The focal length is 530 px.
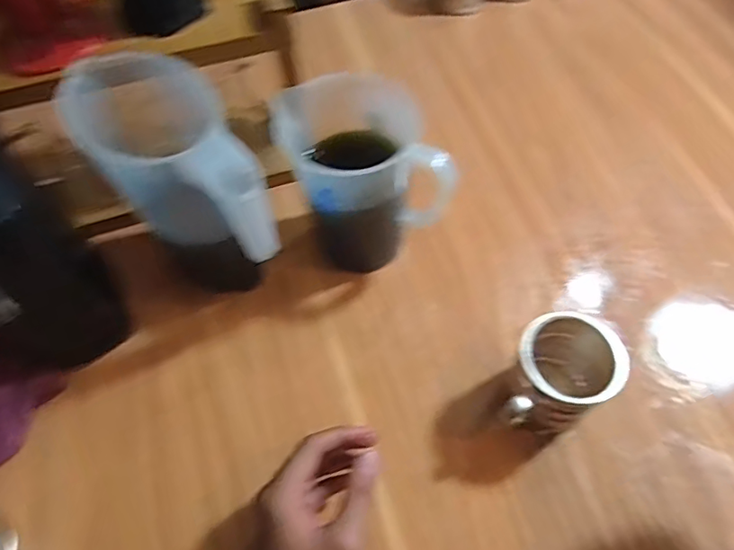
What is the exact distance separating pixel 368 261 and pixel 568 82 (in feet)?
1.299

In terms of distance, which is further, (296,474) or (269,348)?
(269,348)

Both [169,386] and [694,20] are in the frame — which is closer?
[169,386]

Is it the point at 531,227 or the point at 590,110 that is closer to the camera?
the point at 531,227

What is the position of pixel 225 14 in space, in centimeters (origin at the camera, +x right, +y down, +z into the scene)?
(-12.7, -23.3, 46.9)

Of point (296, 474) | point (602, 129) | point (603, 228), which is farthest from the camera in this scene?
point (602, 129)

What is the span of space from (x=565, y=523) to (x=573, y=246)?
0.276 meters

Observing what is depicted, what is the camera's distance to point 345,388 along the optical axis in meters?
0.489

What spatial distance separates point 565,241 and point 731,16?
497 mm

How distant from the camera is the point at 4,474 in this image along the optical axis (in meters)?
0.460

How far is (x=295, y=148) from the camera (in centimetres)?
44.7

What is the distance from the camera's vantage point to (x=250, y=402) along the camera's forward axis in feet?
1.605

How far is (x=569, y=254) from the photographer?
0.555 meters

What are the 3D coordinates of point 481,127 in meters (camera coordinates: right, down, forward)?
(0.144, -0.185, 0.658)

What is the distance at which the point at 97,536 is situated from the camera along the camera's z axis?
437 mm

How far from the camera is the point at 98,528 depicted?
0.440 meters

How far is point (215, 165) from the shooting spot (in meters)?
0.366

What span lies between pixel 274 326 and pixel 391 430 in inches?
6.13

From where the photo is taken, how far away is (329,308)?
1.738 ft

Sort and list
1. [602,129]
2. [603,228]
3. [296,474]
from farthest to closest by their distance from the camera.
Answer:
[602,129] → [603,228] → [296,474]

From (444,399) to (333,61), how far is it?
0.524 meters

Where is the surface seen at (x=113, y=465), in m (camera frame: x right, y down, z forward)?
(-0.225, 0.170, 0.466)

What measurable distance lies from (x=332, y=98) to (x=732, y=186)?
1.504 feet
